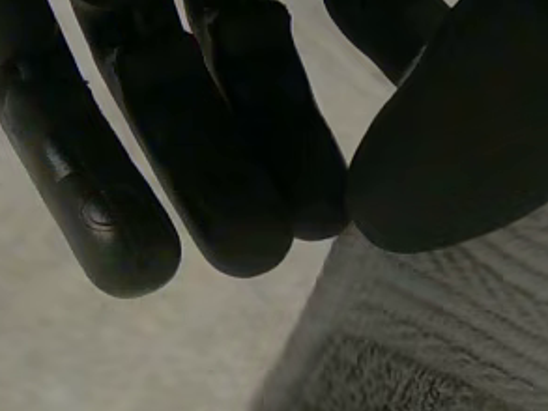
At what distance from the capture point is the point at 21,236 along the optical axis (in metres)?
0.671

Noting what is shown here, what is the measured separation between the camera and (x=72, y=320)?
680mm

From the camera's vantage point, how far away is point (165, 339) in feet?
2.293

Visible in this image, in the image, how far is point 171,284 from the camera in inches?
27.53

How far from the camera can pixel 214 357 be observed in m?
0.709

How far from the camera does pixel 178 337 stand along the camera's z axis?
2.302ft

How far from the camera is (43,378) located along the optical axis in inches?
26.60

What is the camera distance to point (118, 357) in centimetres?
69.0

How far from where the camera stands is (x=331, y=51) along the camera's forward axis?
2.397ft
